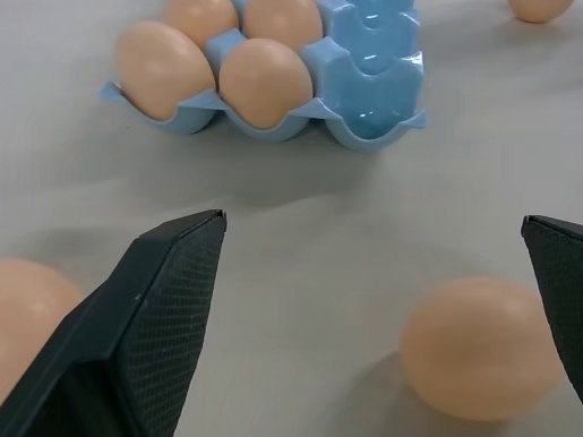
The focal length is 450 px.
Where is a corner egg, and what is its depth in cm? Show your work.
Position in the image: (265, 79)
Edge pixels: (237, 46), (286, 112)
Apparent span = √((286 - 237)² + (112 - 46)²) = 82 px
Actual span ≈ 3.3 cm
Depth = focal length · actual span / apparent span = 450 · 3.3 / 82 = 18.1 cm
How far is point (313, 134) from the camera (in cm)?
23.2
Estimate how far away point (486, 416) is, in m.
0.114
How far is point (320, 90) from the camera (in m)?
0.197
